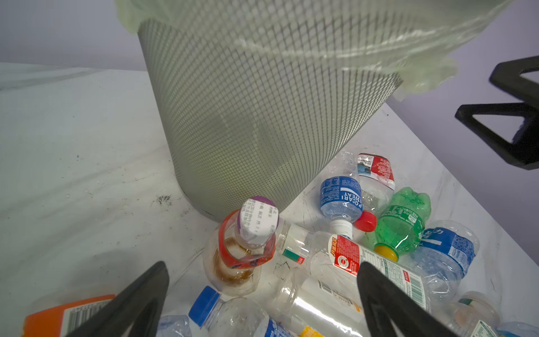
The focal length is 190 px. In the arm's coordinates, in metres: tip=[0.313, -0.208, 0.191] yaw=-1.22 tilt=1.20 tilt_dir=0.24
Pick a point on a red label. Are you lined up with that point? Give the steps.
Red label: pixel (251, 262)
Where the gripper would land, going straight down: (231, 308)
Gap right in the picture ≈ 0.009 m
Gap up in the picture ≈ 0.027 m
Picture right, in the arm's axes = (cos(yaw), sin(yaw)) = (cos(-1.22), sin(-1.22)) = (0.344, -0.939)
Picture up, in the arm's axes = (-sin(yaw), cos(yaw)) = (0.939, 0.344)
Move = gap right · picture right + gap up · picture up = 0.009 · (0.344, -0.939) + 0.027 · (0.939, 0.344) = (0.028, 0.001) m
Target = tip + move = (0.313, -0.208) + (0.028, 0.001) = (0.341, -0.207) m
Length of the move = √(0.028² + 0.001²) = 0.028 m
Lined up (within 0.02 m)? 0.028 ≥ 0.02, so no
